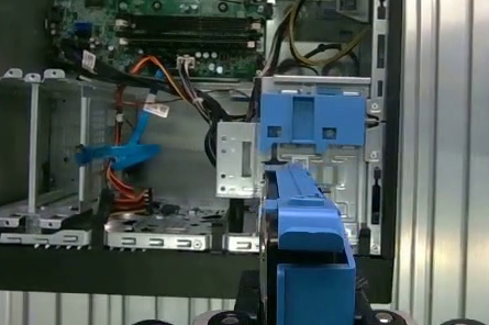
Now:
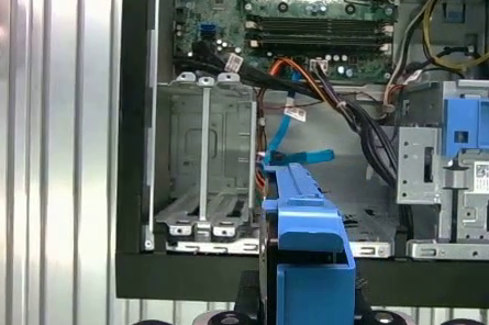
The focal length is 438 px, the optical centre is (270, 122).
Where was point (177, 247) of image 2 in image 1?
[0, 239]
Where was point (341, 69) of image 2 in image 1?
[211, 66]
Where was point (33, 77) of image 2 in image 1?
out of view
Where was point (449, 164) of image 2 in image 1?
[268, 158]
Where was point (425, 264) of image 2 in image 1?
[242, 256]
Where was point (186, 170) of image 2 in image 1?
[66, 166]
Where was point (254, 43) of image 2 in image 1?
[122, 40]
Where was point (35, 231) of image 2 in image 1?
out of view
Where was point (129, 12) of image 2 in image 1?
out of view
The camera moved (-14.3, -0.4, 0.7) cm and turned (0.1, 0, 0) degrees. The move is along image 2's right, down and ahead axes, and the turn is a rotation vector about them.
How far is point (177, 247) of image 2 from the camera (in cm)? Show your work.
In image 1: (0, 239)
Lens distortion: small
Corrected for the turn = (0, 239) rotated by (-0.1, 0, 0) degrees = (0, 240)
Shift in x = 0 - 177 = -177 px
Pixels from centre = 0 - 270 = -270 px
Depth = (focal length * move right - pixels from centre * move ahead) / shift = (438 * (-14.3) - (-270) * 0.7) / (-177) = (-6263.4 - (-189)) / (-177) = -6074.4 / (-177) = 34.3 cm
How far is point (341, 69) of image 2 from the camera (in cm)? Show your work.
In image 1: (211, 66)
Lens distortion: small
Corrected for the turn = (211, 66) rotated by (-0.1, 0, 0) degrees = (211, 67)
Shift in x = 211 - 341 = -130 px
Pixels from centre = 211 - 270 = -59 px
Depth = (focal length * move right - pixels from centre * move ahead) / shift = (438 * (-14.3) - (-59) * 0.7) / (-130) = (-6263.4 - (-41.3)) / (-130) = -6222.1 / (-130) = 47.9 cm
